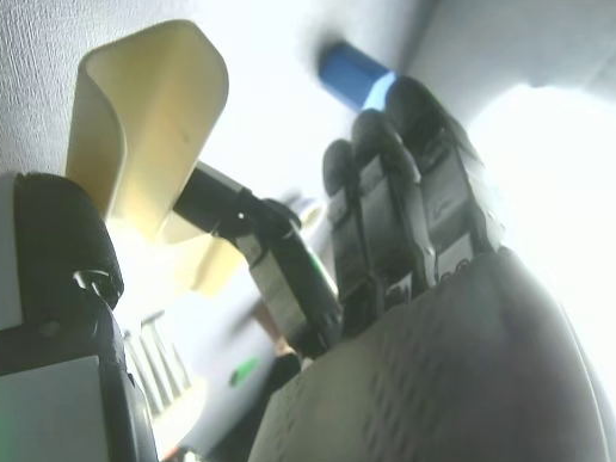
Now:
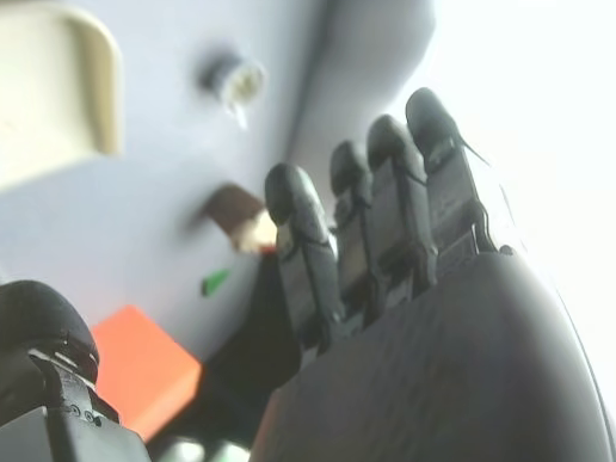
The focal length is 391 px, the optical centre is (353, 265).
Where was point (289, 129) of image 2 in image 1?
[328, 238]
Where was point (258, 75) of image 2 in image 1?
[320, 211]
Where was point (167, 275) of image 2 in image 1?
[209, 372]
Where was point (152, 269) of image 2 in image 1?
[199, 370]
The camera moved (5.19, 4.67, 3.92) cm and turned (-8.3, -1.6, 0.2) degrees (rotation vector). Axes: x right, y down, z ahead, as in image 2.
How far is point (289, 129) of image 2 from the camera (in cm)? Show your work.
Same point in image 1: (328, 238)
Lens distortion: small
Corrected for the turn = (328, 238) rotated by (8.3, 1.6, -0.2) degrees = (338, 180)
Disparity in y = 180 − 129 = 51 px
Pixels from centre = 180 − 265 = -85 px
Depth = (focal length × move down − pixels from centre × move ahead) ÷ disparity = (391 × 4.67 − (-85) × 3.92) ÷ 51 = (1825.97 − (-333.2)) ÷ 51 = 2159.17 ÷ 51 = 42.3 cm
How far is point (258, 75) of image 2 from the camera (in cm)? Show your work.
Same point in image 1: (320, 211)
Lens distortion: small
Corrected for the turn = (320, 211) rotated by (8.3, 1.6, -0.2) degrees = (330, 152)
Disparity in y = 152 − 75 = 77 px
Pixels from centre = 152 − 265 = -113 px
Depth = (focal length × move down − pixels from centre × move ahead) ÷ disparity = (391 × 4.67 − (-113) × 3.92) ÷ 77 = (1825.97 − (-442.96)) ÷ 77 = 2268.93 ÷ 77 = 29.5 cm
